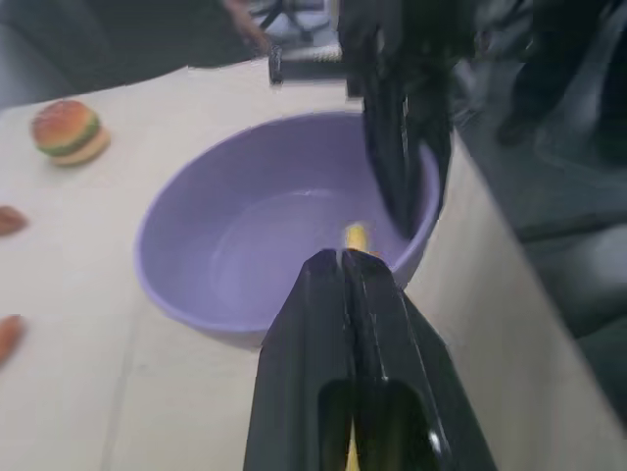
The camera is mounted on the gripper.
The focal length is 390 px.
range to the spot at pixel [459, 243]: 32.3 cm
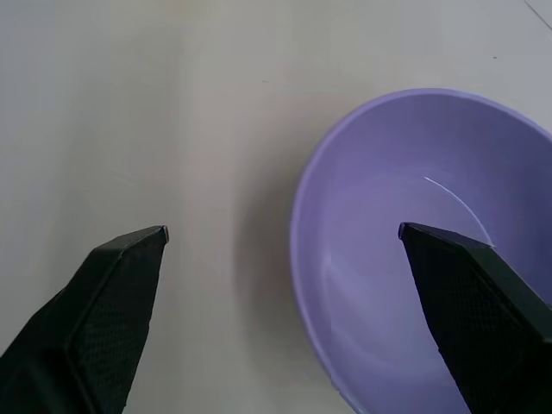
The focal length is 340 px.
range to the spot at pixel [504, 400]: 6.1 cm
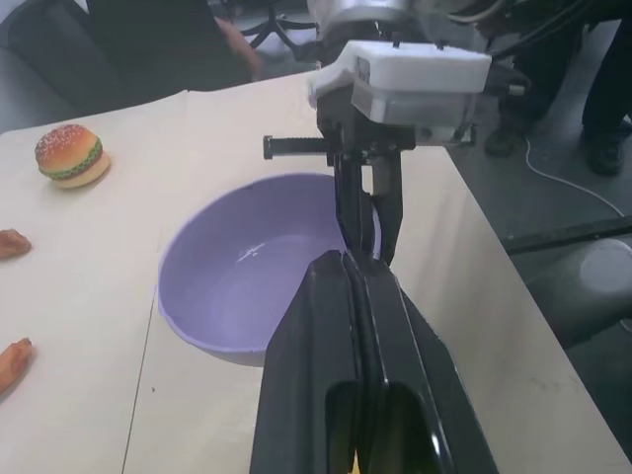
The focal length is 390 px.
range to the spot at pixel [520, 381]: 26.8 cm
